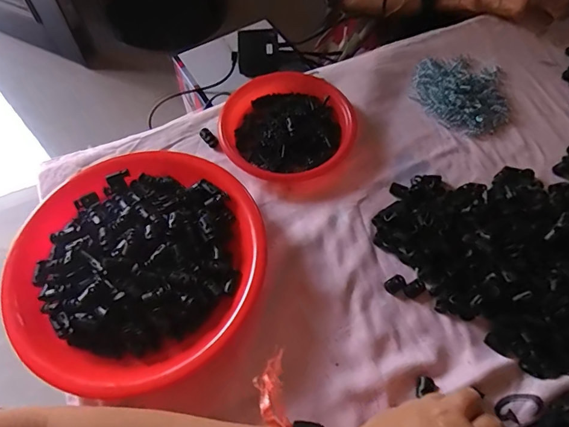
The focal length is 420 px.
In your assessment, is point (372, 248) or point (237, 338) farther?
point (372, 248)

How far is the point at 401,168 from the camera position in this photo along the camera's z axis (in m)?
0.50

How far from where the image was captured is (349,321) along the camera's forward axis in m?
0.42

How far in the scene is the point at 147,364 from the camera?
370 mm

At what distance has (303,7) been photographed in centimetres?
210.9

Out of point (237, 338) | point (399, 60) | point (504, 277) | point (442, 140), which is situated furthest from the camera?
point (399, 60)

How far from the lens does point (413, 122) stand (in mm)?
537

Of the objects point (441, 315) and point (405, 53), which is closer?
point (441, 315)

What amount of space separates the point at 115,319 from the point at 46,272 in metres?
0.10

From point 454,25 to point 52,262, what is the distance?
0.63 m

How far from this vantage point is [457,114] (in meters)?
0.54

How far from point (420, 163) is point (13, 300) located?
0.46m

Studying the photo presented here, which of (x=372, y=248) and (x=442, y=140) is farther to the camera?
(x=442, y=140)

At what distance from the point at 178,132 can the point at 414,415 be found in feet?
1.32

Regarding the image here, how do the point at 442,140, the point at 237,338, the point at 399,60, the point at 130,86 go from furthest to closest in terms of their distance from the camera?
the point at 130,86
the point at 399,60
the point at 442,140
the point at 237,338

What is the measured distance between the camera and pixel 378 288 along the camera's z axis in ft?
1.43

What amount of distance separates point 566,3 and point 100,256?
639 mm

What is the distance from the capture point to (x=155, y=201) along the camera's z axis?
0.46 m

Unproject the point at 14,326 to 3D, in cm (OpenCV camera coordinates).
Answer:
(-25.5, 10.7, 37.7)

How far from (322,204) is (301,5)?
192.3 centimetres

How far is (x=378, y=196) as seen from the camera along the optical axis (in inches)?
19.14

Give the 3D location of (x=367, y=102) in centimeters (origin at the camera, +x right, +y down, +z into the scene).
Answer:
(10.6, -14.2, 54.3)
